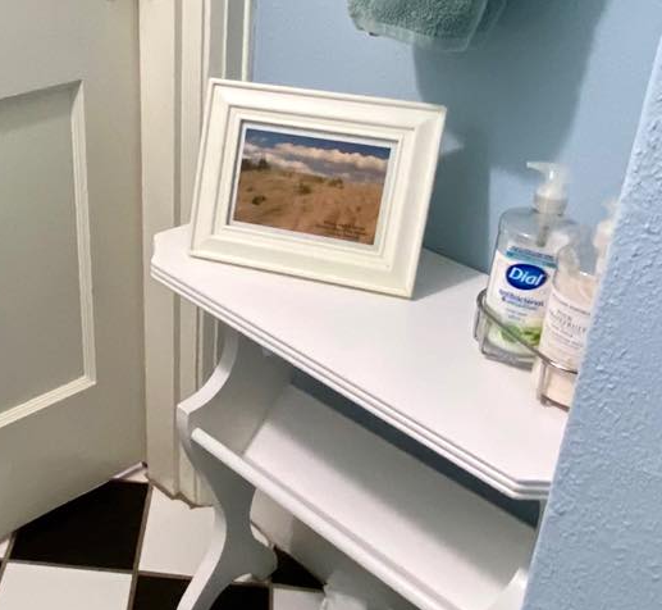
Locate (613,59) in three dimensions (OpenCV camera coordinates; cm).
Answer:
(27, -23, 111)

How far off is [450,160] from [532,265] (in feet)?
0.83

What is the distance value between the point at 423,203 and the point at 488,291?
139 millimetres

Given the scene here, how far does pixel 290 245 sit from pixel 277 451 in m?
0.27

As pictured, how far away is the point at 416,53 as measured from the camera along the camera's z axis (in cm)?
128

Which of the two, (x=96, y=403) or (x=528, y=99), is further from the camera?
(x=96, y=403)

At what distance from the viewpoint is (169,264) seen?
1301mm

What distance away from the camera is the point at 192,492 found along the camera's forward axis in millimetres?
1803

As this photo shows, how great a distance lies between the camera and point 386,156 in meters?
1.23

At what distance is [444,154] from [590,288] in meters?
0.35

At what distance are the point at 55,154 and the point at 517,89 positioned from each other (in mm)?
646

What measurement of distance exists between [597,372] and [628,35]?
19.3 inches

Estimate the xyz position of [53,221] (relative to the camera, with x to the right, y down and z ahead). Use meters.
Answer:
(-0.39, -0.12, 1.55)

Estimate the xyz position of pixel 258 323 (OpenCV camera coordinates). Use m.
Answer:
(-0.08, 0.02, 1.19)

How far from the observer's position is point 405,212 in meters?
1.23

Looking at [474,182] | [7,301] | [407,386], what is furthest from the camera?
[7,301]

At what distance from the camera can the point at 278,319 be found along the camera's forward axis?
1.19m

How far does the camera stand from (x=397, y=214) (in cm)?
123

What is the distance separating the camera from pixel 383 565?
119 centimetres

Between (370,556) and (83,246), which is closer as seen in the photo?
(370,556)

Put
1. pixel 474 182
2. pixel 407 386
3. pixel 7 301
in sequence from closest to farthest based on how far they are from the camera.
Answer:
pixel 407 386, pixel 474 182, pixel 7 301

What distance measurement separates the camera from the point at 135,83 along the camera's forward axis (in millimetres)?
1553

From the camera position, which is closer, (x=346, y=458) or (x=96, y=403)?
(x=346, y=458)
